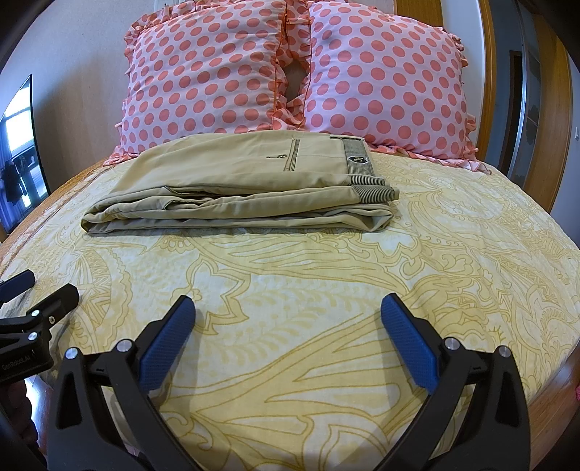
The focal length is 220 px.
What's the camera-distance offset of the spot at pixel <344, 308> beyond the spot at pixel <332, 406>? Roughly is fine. 5 centimetres
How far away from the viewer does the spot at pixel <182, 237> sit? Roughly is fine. 17 centimetres
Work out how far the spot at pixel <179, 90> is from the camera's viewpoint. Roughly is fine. 36 centimetres
